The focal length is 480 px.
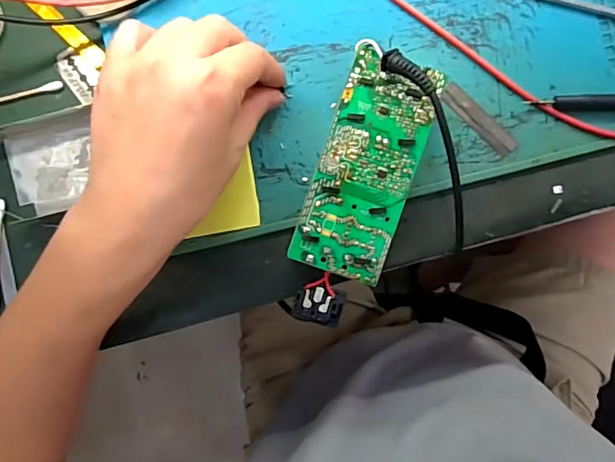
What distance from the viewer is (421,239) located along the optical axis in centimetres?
31.0

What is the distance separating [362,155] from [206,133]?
98 mm

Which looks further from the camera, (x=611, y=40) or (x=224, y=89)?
(x=611, y=40)

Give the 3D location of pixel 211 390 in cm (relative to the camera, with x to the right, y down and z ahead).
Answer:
(-21.2, 35.2, 105.3)

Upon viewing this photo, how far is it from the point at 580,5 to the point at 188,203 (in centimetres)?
27.3

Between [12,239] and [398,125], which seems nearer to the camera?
[398,125]

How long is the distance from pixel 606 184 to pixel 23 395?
14.16 inches

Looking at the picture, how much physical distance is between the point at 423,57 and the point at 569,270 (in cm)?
40.0

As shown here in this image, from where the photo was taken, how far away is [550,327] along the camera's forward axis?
54.6cm

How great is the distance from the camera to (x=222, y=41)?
0.847ft

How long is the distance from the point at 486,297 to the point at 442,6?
423 mm

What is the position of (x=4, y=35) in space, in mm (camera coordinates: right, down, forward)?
(-196, -127, 310)

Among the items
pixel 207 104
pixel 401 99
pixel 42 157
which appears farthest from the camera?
pixel 42 157

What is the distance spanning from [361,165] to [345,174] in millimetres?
11

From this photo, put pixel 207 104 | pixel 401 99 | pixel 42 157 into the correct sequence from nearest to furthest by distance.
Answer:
pixel 207 104
pixel 401 99
pixel 42 157

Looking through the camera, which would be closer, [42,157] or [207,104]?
[207,104]

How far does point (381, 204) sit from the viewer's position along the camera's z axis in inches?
11.15

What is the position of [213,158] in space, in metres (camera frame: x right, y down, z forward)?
(-0.047, -0.036, 0.239)

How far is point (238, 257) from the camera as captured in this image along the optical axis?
31.2cm

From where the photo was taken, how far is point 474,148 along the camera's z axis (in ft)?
1.002

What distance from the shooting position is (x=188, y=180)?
0.234m

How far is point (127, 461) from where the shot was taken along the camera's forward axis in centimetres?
107.7

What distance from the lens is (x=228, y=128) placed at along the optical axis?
24.3 cm
